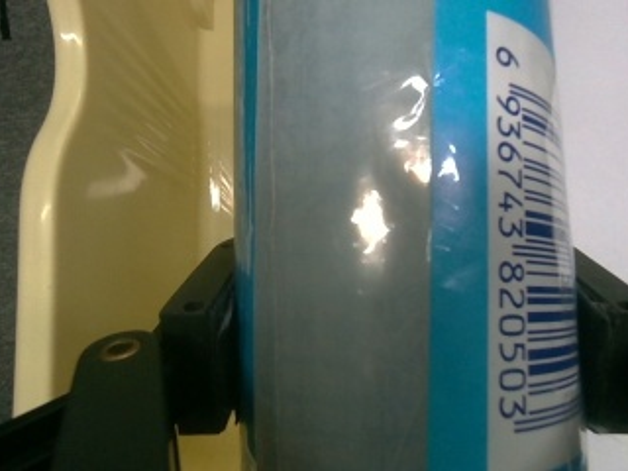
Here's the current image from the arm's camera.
[request] If you measured straight from the point at (371, 307) to the point at (436, 159) with a ruler, what would you get?
[reply] 2.4 centimetres
[request] Is the point at (163, 124) at less than 50 centimetres from the camera?
[reply] yes
[request] Find the distance between the point at (436, 159) and the camera.
[reply] 6.2 centimetres
